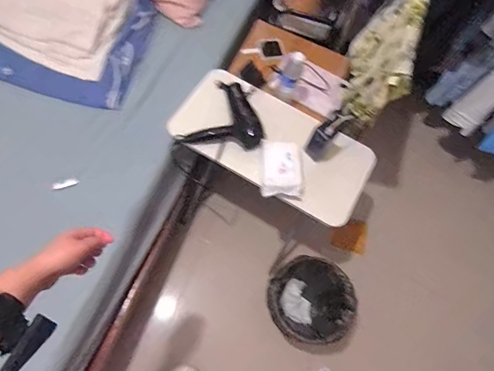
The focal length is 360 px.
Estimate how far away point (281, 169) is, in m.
0.986
